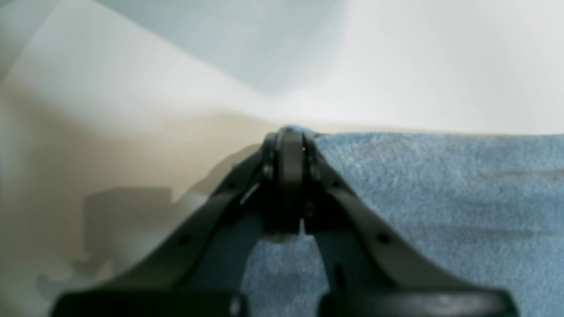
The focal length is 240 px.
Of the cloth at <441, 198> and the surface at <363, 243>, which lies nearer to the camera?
Looks like the surface at <363, 243>.
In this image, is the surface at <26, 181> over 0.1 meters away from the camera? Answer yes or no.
Yes.
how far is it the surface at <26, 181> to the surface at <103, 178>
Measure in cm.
About 4.7 centimeters apart.
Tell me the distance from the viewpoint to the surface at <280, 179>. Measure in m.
I'd estimate 0.098 meters.
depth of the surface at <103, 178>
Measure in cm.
Looks like 15.0 centimeters.
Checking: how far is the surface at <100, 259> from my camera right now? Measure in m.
It's roughly 0.147 meters from the lens.
